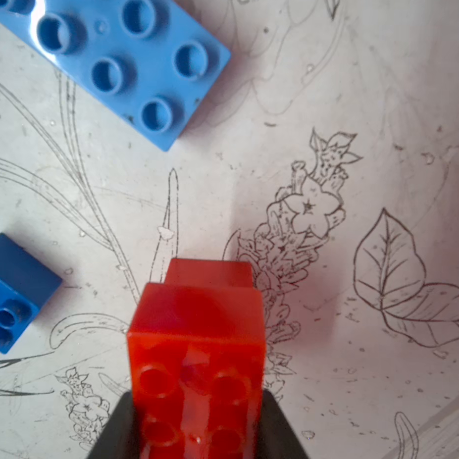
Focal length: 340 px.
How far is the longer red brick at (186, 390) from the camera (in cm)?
8.1
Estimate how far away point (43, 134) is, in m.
0.121
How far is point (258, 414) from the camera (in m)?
0.081
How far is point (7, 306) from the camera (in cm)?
12.4
